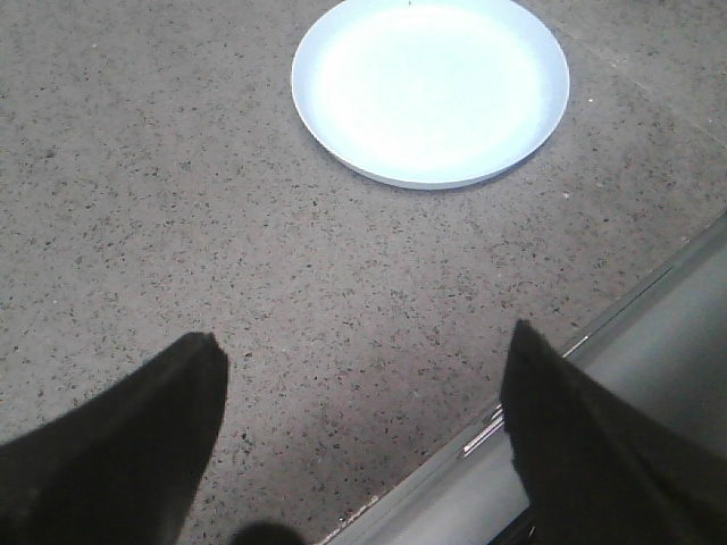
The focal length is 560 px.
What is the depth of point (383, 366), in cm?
29.6
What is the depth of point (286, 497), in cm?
26.7
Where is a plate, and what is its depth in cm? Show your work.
Pixel: (427, 93)
Endpoints: (293, 94), (567, 94)
Span in pixels = 567 − 293 = 274 px
True span ≈ 17.8 cm
Distance = focal length × true span ÷ span in pixels = 560 × 17.8 ÷ 274 = 36.4 cm
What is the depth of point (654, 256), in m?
0.323
